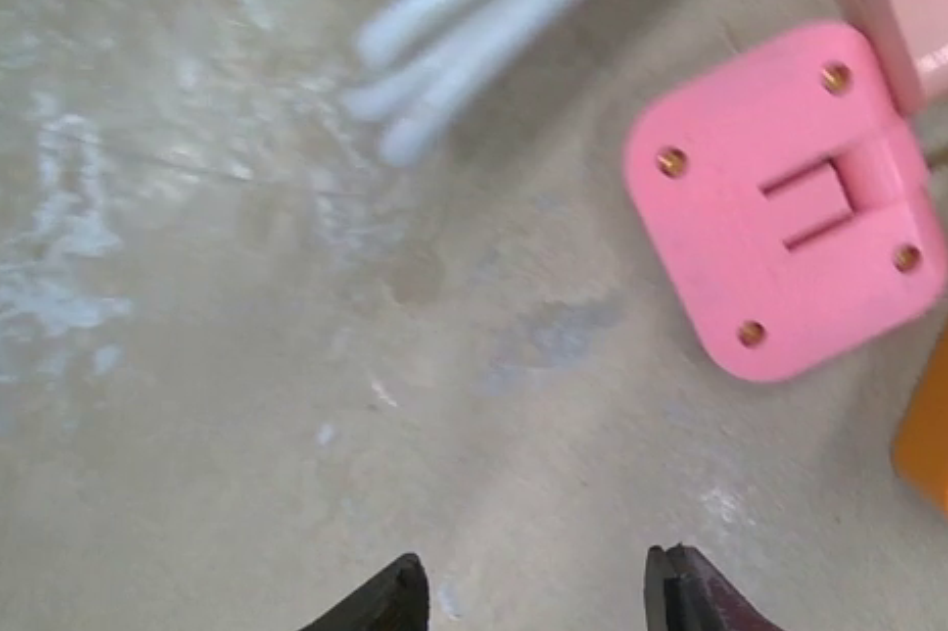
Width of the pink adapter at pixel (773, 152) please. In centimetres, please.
approximately 5.6 centimetres
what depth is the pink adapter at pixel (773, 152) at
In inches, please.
approximately 6.9 inches
